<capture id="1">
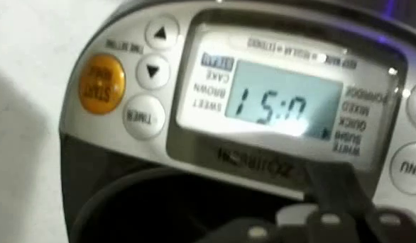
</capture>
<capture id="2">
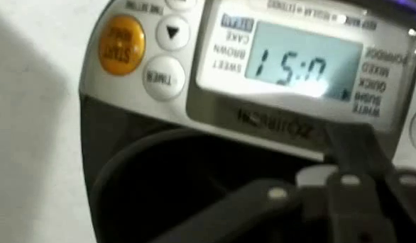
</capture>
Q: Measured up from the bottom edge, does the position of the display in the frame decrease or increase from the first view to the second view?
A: increase
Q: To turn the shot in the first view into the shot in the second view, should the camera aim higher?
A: no
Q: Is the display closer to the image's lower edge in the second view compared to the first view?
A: no
